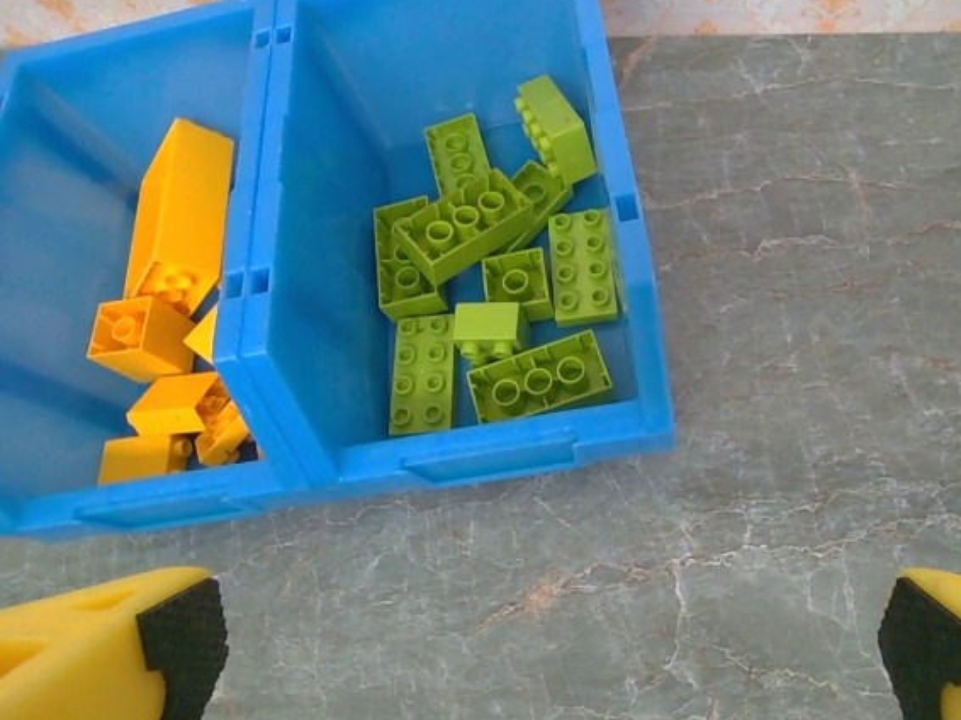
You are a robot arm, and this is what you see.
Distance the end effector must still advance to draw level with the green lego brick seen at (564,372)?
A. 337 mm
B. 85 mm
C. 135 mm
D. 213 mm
D.
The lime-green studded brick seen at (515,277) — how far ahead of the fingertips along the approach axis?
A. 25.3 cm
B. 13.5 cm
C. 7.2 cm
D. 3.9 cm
A.
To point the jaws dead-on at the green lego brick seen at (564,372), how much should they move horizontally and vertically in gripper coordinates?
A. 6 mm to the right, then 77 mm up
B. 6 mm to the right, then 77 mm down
B.
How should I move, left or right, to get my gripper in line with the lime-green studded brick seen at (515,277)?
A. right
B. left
B.
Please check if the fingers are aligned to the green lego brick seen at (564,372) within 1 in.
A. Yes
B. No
B.
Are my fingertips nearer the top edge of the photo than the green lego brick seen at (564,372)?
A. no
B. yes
A.
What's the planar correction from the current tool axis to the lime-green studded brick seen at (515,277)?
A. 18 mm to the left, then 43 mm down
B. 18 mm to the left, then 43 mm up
A.
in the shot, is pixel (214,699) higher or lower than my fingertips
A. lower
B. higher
A.
